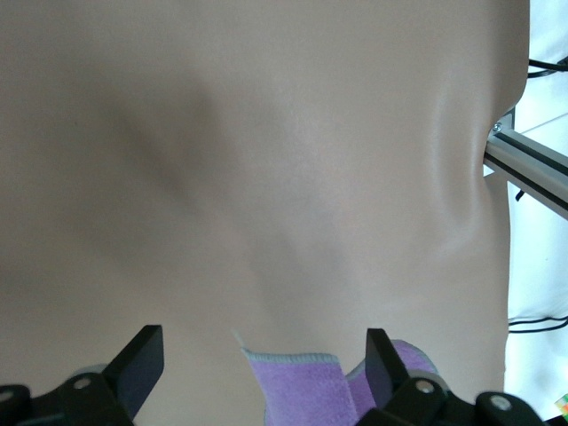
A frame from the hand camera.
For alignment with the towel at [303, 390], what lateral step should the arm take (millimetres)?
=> Right 19 millimetres
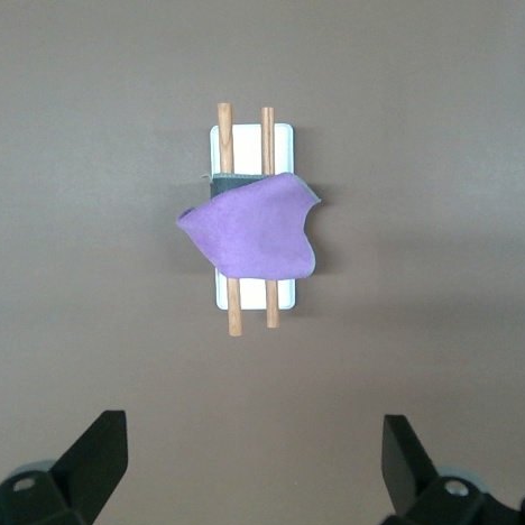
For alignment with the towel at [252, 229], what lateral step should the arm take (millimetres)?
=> Left 22 millimetres
